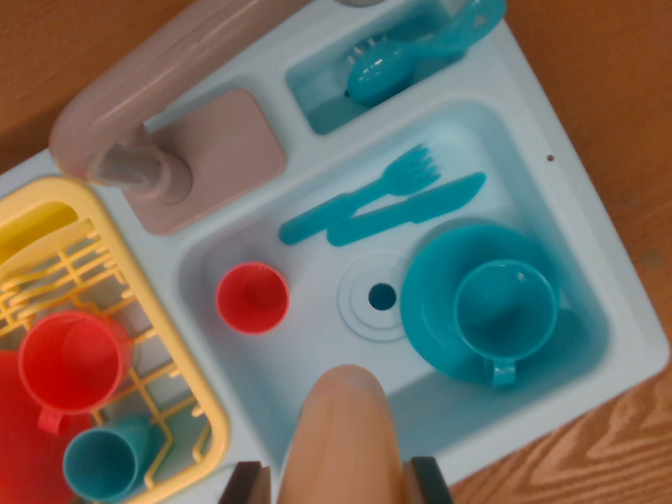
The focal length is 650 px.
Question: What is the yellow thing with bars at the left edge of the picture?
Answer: A toy dish rack.

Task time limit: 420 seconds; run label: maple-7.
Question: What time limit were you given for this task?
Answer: The time limit is 420 seconds.

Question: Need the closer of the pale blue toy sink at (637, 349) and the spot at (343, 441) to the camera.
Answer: Going with the spot at (343, 441).

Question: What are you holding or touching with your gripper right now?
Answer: My gripper doesn't appear to be holding or touching anything.

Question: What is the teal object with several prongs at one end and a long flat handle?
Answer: It is a toy fork.

